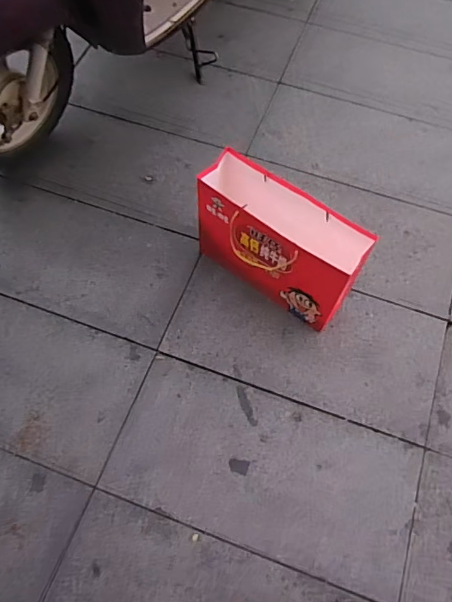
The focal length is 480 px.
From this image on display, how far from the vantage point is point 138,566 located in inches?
33.14

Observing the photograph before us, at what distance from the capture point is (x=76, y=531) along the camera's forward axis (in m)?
0.866

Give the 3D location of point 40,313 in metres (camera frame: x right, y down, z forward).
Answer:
(-0.410, 0.027, 1.058)

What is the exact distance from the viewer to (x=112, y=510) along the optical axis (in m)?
0.887

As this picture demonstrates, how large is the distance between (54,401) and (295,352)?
0.513 m

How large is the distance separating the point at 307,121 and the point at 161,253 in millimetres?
571

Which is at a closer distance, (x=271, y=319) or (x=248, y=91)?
(x=271, y=319)

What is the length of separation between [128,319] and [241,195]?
379mm

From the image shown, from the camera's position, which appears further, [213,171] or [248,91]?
[248,91]

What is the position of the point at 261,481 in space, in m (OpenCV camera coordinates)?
(0.068, 0.349, 0.926)

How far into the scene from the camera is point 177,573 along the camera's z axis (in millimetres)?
843

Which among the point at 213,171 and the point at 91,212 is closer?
the point at 213,171

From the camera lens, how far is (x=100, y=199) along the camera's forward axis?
118.7cm

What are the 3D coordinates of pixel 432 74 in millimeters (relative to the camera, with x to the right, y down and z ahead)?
(609, -669, 1414)

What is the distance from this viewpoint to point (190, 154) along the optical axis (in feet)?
4.121

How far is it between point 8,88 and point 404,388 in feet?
3.451

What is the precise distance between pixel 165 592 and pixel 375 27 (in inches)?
63.30

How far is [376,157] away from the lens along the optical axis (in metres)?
1.289

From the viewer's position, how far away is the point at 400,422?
984 millimetres

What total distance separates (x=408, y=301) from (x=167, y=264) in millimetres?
565

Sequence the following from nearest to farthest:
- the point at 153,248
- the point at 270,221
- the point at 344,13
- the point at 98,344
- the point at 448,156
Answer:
the point at 270,221
the point at 98,344
the point at 153,248
the point at 448,156
the point at 344,13

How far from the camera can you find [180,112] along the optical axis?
132.6 cm

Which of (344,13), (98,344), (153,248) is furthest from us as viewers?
(344,13)
